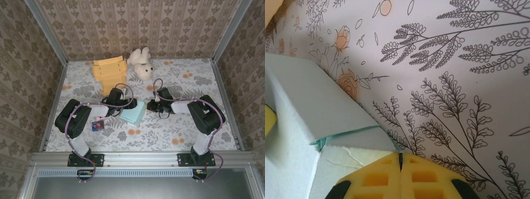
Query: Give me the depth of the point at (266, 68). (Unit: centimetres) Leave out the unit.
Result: 11.0
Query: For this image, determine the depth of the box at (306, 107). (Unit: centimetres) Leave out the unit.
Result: 8.8
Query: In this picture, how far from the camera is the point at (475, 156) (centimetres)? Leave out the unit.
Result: 7.0
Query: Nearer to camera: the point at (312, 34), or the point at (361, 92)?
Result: point at (361, 92)
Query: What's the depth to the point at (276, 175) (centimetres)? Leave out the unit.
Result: 11.7
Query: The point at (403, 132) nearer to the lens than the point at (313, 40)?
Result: yes
